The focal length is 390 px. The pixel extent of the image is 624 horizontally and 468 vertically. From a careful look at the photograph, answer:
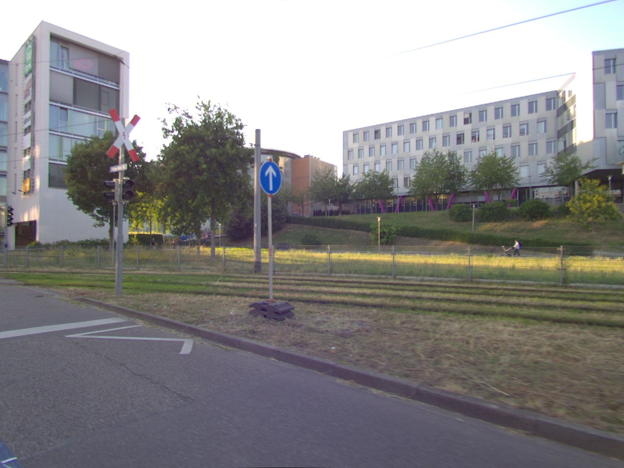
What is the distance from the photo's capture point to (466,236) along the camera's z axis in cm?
4919

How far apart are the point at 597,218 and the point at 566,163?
15.6m

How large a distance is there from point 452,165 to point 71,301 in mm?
69919

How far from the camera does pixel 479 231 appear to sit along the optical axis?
5270 cm

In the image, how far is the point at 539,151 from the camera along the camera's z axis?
236ft

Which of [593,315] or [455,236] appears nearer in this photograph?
[593,315]

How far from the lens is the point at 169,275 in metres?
16.3

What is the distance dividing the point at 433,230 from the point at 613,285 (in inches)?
1610

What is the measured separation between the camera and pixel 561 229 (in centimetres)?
4774

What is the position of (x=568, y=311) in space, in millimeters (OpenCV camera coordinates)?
(4840, 1430, 7715)

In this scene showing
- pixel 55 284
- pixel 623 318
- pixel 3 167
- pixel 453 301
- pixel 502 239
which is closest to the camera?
pixel 623 318

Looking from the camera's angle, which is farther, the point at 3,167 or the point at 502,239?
the point at 3,167

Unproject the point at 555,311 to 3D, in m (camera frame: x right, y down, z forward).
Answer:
(4.56, 1.41, 7.64)

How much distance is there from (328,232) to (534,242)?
30.2 metres

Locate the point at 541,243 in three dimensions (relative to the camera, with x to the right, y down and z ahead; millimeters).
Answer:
(24516, 1018, 43498)

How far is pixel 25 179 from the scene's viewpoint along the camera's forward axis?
42.4 meters

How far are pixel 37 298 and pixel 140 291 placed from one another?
8.60 ft

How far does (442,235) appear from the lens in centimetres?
5146

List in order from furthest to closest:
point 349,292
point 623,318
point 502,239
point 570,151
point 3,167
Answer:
point 570,151
point 3,167
point 502,239
point 349,292
point 623,318

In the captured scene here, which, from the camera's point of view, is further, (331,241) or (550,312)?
(331,241)

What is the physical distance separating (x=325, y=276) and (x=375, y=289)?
4502 mm

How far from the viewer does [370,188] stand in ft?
232

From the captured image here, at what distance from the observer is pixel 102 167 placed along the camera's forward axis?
30.9m
